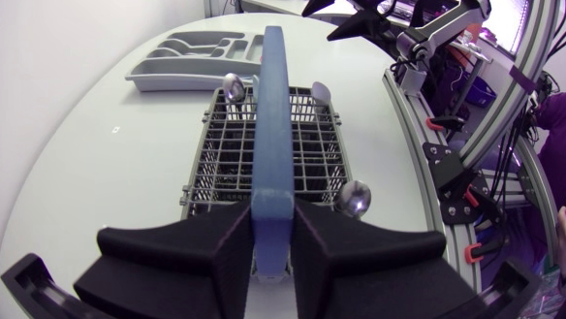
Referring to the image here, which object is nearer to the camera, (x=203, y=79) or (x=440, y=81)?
(x=203, y=79)

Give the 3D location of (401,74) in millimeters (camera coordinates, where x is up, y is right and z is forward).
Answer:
(199, 290, 446)

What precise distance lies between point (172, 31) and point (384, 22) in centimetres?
82.6

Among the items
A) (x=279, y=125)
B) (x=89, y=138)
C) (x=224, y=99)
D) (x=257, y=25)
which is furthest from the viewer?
(x=257, y=25)

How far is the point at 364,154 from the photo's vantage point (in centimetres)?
37.3

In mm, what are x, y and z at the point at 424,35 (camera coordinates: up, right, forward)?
(266, 322, 355)

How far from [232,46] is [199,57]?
0.109m

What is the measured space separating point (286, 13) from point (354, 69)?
64.2cm

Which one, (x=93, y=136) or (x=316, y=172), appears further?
(x=93, y=136)

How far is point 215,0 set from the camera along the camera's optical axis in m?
0.786

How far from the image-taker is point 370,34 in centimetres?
30.1

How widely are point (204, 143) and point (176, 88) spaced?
32.5 cm

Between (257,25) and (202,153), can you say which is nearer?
(202,153)

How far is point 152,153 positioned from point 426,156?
484 millimetres

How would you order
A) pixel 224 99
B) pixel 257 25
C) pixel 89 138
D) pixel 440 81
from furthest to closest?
1. pixel 440 81
2. pixel 257 25
3. pixel 89 138
4. pixel 224 99

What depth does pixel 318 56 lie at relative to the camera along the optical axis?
0.591 m

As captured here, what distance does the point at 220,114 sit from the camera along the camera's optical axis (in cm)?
23.9

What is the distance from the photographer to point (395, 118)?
0.442m

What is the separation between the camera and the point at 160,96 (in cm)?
44.2

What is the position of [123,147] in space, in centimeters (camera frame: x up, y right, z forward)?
(1.7, -30.8, 34.4)

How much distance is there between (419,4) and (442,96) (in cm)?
112.4

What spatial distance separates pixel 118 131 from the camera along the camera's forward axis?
0.370 meters

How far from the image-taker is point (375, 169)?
355mm
